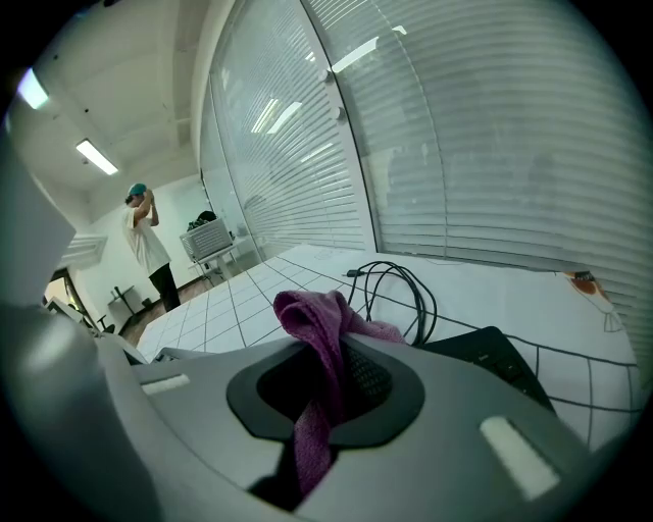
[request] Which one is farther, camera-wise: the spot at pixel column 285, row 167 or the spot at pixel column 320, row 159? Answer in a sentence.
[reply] The spot at pixel column 285, row 167 is farther.
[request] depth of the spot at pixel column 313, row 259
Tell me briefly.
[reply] 17.1 in or so.
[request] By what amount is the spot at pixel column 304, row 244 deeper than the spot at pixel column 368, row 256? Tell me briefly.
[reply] 9.9 in farther.
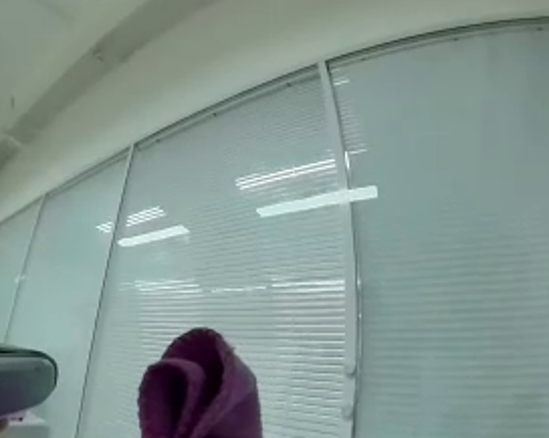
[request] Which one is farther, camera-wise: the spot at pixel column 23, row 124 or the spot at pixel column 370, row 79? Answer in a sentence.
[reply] The spot at pixel column 23, row 124 is farther.
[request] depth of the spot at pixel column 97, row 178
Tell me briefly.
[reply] 68.7 in or so.
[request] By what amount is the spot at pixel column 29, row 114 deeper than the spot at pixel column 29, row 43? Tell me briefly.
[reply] 24.0 in farther.
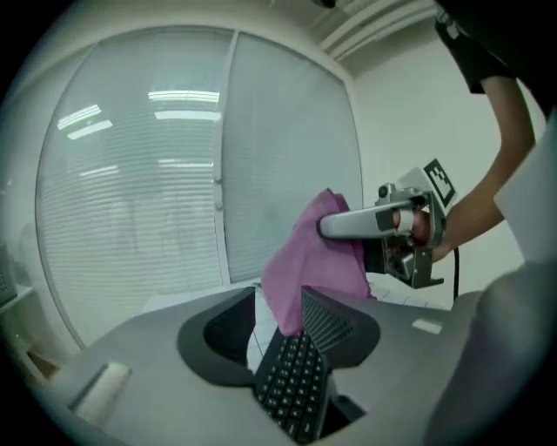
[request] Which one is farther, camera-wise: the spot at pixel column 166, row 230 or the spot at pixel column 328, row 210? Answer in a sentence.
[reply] The spot at pixel column 166, row 230 is farther.
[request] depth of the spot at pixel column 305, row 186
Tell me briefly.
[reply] 27.8 in or so.
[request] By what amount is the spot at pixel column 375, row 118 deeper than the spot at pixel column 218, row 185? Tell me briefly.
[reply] 11.7 in farther.
